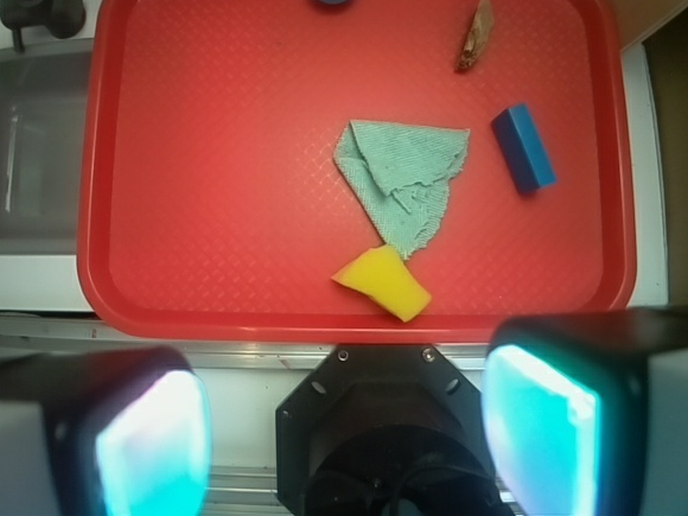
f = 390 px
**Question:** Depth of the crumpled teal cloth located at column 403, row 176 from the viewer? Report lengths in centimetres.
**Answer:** The crumpled teal cloth located at column 403, row 176 sits 29.9 centimetres from the camera.

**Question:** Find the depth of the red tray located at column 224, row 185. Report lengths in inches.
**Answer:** The red tray located at column 224, row 185 has a depth from the camera of 12.1 inches.

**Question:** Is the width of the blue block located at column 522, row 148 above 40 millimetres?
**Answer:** No.

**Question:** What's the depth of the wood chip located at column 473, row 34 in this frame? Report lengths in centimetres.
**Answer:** The camera sees the wood chip located at column 473, row 34 at a depth of 30.0 centimetres.

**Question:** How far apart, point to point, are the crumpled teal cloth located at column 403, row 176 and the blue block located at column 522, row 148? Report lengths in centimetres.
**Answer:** The vector from the crumpled teal cloth located at column 403, row 176 to the blue block located at column 522, row 148 has a length of 9.0 centimetres.

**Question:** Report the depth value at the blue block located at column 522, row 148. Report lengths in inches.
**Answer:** The distance from the camera to the blue block located at column 522, row 148 is 11.3 inches.

